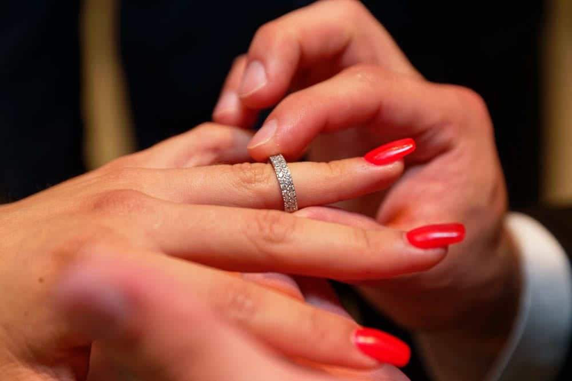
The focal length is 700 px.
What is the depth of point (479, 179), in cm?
25.7
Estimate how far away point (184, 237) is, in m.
0.194
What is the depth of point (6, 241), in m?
0.201
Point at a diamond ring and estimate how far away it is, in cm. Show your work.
Pixel: (285, 182)
Opposite edges: (277, 155), (293, 211)
Apparent size = √((293 - 277)² + (211 - 155)²) = 58 px
Physical size ≈ 1.8 cm
Depth = focal length × physical size / apparent size = 700 × 1.8 / 58 = 21.7 cm
